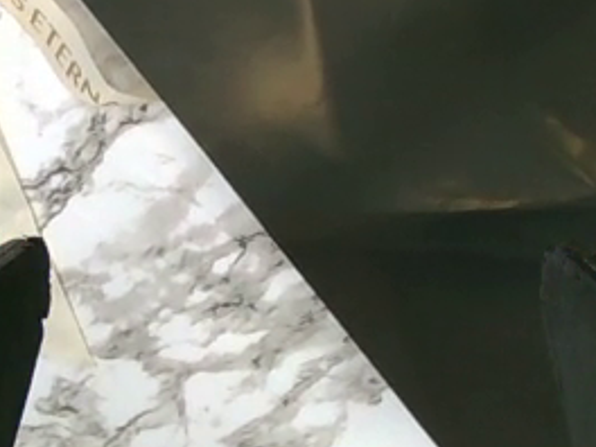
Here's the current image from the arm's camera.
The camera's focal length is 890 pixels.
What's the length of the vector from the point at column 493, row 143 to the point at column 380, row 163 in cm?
3.9 cm
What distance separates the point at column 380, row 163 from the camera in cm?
30.1 cm
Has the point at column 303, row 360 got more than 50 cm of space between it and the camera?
no
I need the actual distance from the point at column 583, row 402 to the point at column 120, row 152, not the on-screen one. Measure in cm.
26.3 cm
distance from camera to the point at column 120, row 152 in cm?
35.9 cm
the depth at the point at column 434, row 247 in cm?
30.4 cm
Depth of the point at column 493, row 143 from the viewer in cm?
29.6 cm
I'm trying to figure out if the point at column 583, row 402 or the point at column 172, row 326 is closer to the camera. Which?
the point at column 583, row 402
